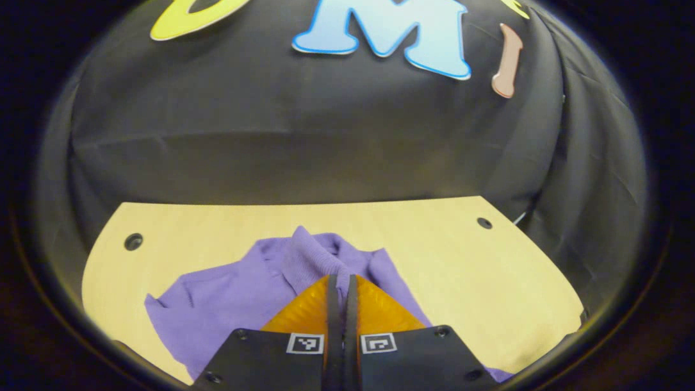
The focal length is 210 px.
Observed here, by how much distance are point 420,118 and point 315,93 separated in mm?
248

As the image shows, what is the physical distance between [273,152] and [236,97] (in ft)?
0.521

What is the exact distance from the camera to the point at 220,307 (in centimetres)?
19.4

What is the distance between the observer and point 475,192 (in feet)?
2.068

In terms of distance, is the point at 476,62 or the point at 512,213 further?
the point at 512,213

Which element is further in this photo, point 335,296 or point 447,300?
point 447,300

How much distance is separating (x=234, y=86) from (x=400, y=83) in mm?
345

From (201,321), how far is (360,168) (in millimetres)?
462

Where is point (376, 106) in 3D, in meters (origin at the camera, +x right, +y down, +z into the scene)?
(0.062, -0.213, 0.394)

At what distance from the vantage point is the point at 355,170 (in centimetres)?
47.8

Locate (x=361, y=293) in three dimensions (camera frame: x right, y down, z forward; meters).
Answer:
(0.010, 0.073, 0.120)

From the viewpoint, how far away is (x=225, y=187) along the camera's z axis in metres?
0.423

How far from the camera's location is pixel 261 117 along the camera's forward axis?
1.181ft

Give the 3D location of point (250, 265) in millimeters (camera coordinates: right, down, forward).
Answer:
(-146, 122, 269)

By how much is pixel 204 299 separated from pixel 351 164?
0.420m

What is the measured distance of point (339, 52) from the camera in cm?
31.1

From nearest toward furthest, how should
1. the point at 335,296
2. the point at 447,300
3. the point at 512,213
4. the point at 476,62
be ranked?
the point at 335,296 < the point at 447,300 < the point at 476,62 < the point at 512,213

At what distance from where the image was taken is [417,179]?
1.762 feet

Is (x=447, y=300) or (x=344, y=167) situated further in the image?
(x=344, y=167)

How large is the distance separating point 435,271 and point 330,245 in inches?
8.07

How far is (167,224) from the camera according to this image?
31.3cm

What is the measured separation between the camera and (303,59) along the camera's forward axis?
31.0cm

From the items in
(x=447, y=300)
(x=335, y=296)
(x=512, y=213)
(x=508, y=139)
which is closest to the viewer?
(x=335, y=296)
